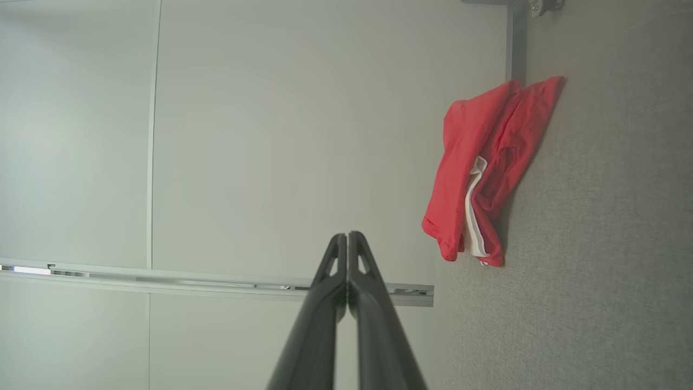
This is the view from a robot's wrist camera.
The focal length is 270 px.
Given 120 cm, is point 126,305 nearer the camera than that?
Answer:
Yes
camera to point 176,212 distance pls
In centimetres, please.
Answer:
72.4 cm
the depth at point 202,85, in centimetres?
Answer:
68.9 cm
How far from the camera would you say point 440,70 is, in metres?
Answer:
0.667 m
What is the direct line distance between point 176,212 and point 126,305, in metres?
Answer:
0.313 m
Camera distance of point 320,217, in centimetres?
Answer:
71.4 cm
